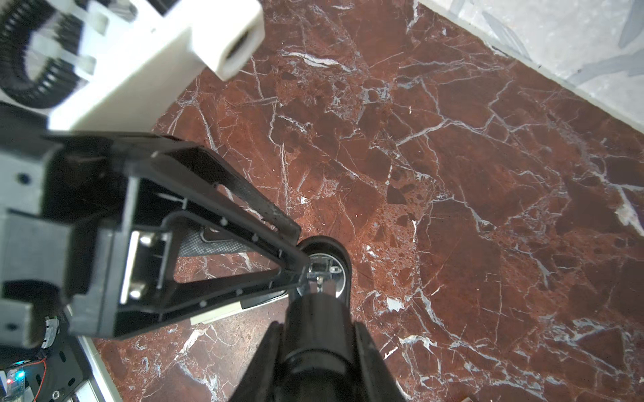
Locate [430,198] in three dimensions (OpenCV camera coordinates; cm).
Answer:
(15.7, -0.5, 30.5)

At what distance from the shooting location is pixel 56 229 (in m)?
0.065

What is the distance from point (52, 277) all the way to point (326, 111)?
0.341 m

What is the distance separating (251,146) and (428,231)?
282mm

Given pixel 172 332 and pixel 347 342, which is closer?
pixel 347 342

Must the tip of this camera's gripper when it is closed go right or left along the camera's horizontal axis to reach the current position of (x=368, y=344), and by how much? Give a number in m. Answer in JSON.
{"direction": "right", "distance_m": 0.019}

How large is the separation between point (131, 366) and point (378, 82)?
521 millimetres

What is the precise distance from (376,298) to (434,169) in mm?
181

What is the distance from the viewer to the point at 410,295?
28.2 centimetres

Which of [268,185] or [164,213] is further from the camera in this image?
[268,185]

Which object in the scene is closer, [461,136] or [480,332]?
[480,332]

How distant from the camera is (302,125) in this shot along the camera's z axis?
0.355 m

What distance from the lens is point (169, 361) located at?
0.301 m

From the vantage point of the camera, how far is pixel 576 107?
0.307m

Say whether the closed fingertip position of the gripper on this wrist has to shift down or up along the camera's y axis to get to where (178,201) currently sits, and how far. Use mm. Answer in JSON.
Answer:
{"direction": "up", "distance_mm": 51}

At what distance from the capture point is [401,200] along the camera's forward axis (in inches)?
12.19

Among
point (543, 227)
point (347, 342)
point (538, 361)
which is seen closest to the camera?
point (347, 342)

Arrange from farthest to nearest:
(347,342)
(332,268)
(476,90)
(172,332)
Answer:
1. (476,90)
2. (172,332)
3. (332,268)
4. (347,342)

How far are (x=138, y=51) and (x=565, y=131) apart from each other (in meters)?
0.457

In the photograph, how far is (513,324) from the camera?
0.261 meters

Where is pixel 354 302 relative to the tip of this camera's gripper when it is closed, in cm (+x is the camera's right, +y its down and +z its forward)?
(5.2, 6.9, 19.4)

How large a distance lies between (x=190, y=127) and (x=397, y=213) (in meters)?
0.355

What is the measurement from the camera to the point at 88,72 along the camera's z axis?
0.274ft

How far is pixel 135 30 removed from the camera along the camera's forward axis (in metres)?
0.081

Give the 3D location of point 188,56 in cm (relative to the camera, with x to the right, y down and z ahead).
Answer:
(-5.2, -5.6, 9.3)

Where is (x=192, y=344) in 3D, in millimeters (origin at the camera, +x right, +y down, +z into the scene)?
(-161, 178, 302)

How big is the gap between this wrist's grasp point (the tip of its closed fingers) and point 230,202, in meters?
0.061
